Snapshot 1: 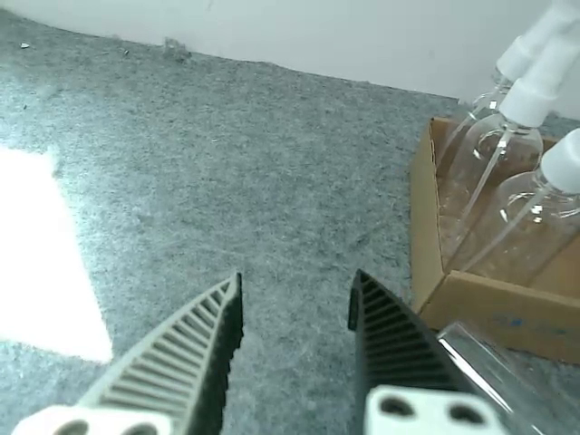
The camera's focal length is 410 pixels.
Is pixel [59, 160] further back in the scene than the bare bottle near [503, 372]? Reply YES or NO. YES
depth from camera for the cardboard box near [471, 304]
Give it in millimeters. 220 millimeters
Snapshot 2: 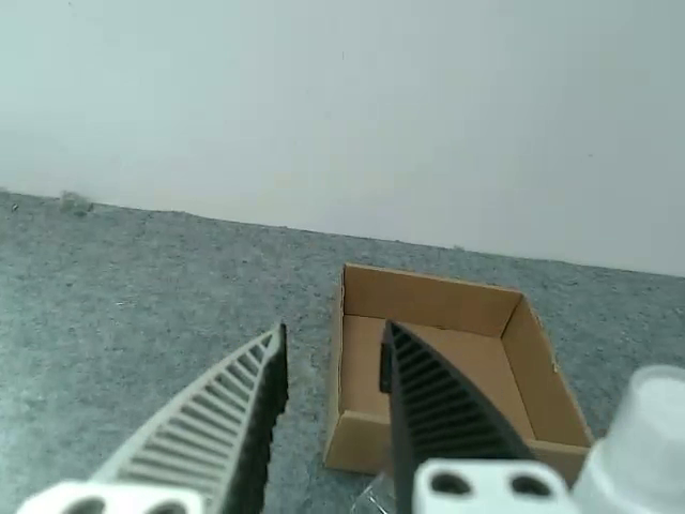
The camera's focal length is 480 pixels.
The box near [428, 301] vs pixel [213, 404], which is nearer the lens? pixel [213, 404]
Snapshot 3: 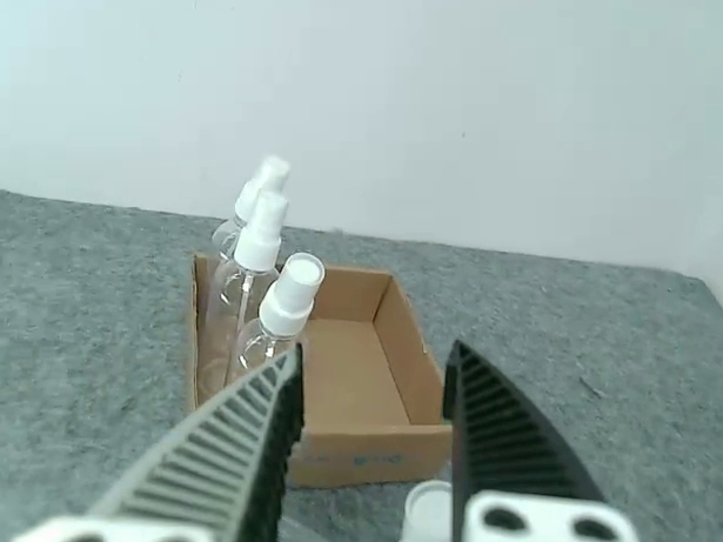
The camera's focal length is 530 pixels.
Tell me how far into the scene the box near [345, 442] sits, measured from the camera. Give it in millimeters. 285 millimeters
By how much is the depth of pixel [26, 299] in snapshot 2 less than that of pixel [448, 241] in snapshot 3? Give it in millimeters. 248 millimeters
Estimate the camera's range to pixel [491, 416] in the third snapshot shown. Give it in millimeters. 100 millimeters
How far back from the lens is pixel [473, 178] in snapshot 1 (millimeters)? 256 millimeters
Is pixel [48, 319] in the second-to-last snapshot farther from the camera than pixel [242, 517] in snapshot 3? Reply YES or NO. YES
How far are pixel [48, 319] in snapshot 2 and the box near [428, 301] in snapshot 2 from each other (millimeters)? 304 millimeters
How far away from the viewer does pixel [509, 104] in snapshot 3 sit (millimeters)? 533 millimeters
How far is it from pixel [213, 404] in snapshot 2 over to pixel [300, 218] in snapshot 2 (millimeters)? 470 millimeters
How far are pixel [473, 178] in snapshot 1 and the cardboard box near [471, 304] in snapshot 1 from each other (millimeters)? 81 millimeters
